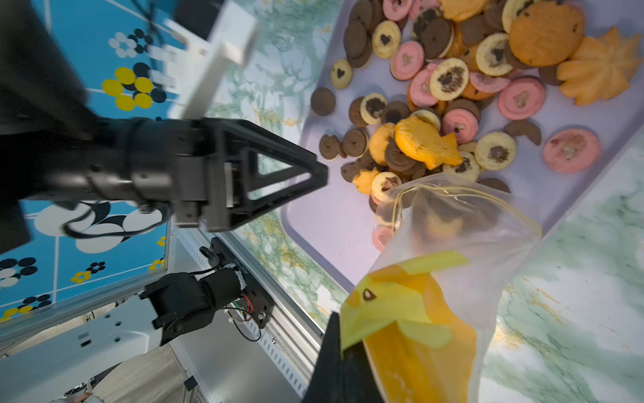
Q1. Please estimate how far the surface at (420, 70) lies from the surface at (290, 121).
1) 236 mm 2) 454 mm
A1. 1)

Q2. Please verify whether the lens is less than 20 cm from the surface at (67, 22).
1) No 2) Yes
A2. 1)

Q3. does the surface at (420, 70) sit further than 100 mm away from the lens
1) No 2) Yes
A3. 2)

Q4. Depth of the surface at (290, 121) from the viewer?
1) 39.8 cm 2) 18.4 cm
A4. 1)

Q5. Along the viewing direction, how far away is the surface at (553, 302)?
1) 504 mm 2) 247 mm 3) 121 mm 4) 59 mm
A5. 2)

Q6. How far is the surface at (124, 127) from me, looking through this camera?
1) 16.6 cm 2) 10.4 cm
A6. 1)

